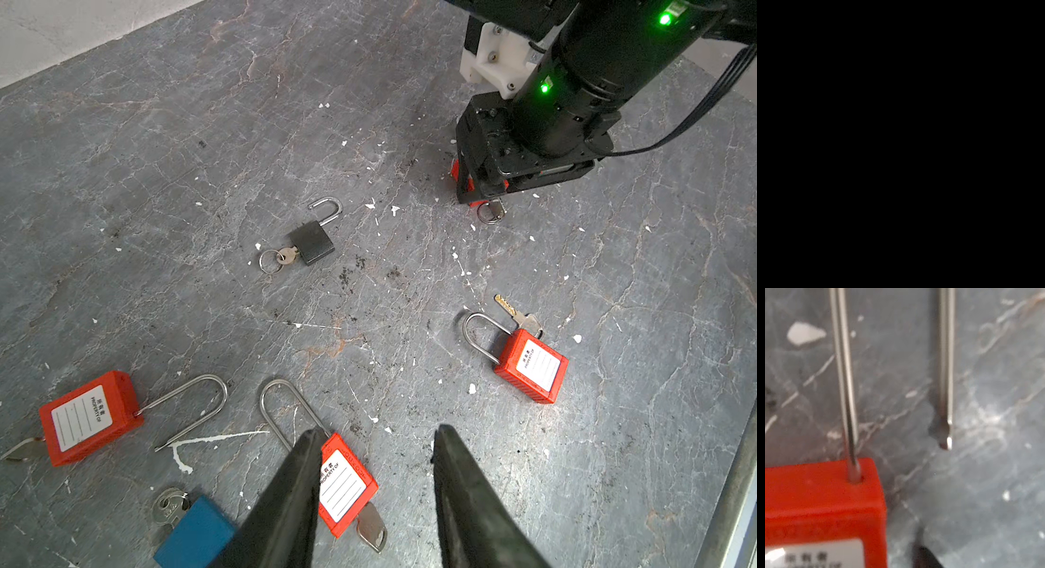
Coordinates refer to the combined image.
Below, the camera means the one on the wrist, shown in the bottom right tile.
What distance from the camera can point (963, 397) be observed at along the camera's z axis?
8.6cm

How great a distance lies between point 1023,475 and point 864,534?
5.3 centimetres

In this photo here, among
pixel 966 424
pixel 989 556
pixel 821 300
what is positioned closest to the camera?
pixel 821 300

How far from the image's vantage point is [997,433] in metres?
0.093

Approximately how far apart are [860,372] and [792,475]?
0.032 metres

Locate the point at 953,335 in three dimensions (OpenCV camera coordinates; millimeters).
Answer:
(12, -22, 78)

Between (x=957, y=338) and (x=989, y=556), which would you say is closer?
(x=957, y=338)

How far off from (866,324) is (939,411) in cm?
3.0

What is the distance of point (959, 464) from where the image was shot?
0.094 meters

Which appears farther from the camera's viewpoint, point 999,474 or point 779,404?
point 999,474

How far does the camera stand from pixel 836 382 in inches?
2.97

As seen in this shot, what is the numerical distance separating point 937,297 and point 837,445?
45 mm

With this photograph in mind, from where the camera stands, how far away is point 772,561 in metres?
0.068

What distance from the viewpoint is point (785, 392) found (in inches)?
2.89

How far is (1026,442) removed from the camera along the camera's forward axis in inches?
3.78

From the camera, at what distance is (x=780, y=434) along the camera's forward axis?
7.8 centimetres

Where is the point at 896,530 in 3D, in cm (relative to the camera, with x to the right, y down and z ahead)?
(-0.4, 3.0, 10.0)
